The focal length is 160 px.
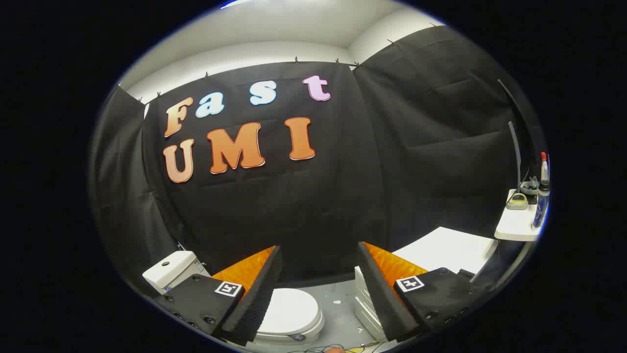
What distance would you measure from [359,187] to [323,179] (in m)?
0.292

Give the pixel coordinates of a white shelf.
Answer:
(517,226)

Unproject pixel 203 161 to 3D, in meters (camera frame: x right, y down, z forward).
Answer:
(-0.796, -0.175, 0.904)

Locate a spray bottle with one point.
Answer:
(542, 196)

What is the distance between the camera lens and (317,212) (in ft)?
3.682

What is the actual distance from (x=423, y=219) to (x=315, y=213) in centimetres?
80.9

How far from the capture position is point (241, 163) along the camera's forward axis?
980mm

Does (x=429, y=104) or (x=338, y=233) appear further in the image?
(x=338, y=233)

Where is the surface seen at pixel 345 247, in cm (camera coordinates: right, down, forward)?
(22.5, 58.9, 117.3)

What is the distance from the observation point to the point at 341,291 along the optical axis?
3.323ft

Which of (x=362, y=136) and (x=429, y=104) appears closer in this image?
(x=429, y=104)

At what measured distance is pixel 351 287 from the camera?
1046mm

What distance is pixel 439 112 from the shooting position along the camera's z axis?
0.714 meters

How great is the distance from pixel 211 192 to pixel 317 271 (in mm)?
1074

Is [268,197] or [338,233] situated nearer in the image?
[268,197]

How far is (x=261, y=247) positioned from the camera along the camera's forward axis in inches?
41.12

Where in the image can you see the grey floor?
(338, 314)

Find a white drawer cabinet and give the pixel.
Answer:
[365, 299]

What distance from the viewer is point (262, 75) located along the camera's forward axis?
99.6cm

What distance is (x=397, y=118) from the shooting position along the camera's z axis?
3.334 feet

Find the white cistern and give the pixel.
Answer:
(169, 270)

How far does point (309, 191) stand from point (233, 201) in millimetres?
537
